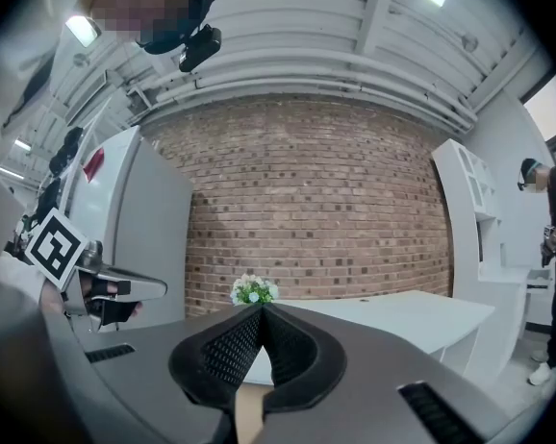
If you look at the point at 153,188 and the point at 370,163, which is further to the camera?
the point at 370,163

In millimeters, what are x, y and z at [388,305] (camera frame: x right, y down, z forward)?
(591, 430, 603)

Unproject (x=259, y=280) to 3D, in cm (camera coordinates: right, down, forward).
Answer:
(-7.6, 24.0, 56.6)

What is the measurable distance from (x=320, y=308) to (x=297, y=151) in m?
1.008

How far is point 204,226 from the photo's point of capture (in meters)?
0.894

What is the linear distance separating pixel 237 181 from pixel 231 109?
0.782 m

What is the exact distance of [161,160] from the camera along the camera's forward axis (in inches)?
22.14

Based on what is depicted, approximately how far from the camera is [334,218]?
896 mm

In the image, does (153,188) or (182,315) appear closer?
(153,188)

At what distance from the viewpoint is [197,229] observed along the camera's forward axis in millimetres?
890

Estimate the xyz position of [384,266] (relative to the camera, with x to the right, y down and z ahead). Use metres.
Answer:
(0.710, 0.288, 0.828)

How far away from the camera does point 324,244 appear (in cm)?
86.4

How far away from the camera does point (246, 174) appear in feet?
3.154

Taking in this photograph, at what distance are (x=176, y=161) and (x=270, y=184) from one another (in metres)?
0.829

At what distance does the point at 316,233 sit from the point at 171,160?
1.285 m

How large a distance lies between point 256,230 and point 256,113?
3.273ft

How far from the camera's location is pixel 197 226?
0.894 meters

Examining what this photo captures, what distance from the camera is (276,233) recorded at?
0.882 meters

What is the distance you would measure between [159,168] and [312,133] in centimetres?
105.2

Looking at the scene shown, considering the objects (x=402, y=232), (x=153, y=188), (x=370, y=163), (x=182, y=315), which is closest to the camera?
(x=153, y=188)

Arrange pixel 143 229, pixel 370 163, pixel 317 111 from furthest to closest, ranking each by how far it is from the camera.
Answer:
pixel 317 111 → pixel 370 163 → pixel 143 229

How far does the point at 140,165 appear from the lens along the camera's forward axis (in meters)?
0.446

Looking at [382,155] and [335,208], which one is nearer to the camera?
[335,208]
